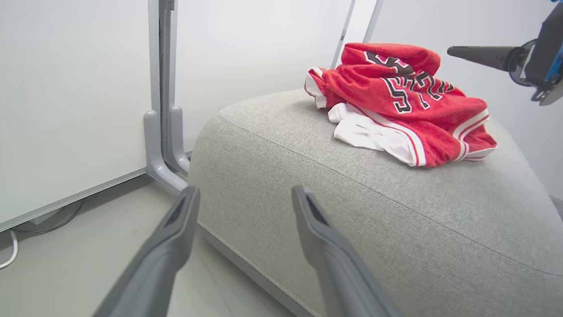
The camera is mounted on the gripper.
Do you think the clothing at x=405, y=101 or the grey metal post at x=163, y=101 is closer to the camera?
the clothing
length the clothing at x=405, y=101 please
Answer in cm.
27.5 cm
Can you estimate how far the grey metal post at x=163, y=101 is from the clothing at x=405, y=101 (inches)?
21.8 in
